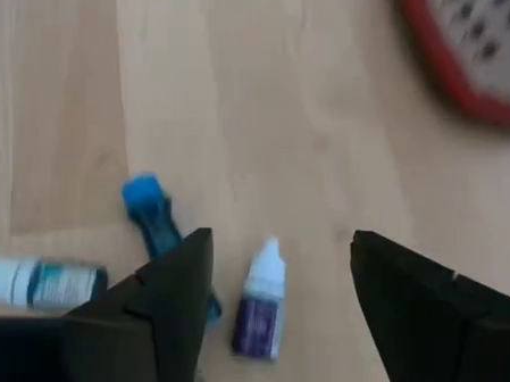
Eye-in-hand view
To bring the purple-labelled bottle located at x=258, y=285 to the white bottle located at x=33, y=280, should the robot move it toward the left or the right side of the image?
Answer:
left
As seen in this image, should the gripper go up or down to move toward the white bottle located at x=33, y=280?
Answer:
down
